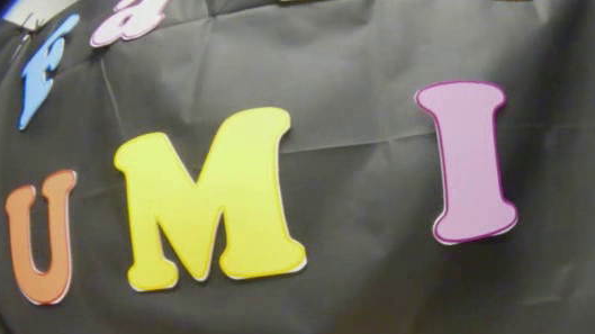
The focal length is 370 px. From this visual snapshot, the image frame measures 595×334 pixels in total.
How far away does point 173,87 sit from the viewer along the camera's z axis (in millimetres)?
740

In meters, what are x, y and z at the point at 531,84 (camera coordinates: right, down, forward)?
(0.427, -0.206, 0.594)

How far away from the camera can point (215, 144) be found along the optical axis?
0.679 metres

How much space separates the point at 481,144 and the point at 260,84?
1.434 ft

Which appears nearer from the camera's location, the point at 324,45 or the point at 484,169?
the point at 484,169

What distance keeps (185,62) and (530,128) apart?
73.3 centimetres

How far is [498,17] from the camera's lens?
656 mm

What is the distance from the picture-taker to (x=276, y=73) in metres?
0.713

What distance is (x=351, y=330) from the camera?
570 mm

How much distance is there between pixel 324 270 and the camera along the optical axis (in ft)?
1.944

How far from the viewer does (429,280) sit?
22.07 inches

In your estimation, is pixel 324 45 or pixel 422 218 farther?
pixel 324 45

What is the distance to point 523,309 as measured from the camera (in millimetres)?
527

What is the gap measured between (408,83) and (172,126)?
46.5 centimetres

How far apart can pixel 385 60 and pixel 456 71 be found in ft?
0.460

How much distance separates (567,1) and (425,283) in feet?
2.628

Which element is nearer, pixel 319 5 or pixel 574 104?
pixel 574 104

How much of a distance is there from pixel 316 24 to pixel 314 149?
331 millimetres

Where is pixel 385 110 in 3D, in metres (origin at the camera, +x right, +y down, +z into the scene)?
(0.150, -0.116, 0.640)

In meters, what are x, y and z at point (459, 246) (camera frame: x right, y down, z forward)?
(0.274, 0.154, 0.561)

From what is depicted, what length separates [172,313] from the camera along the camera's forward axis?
0.617 m
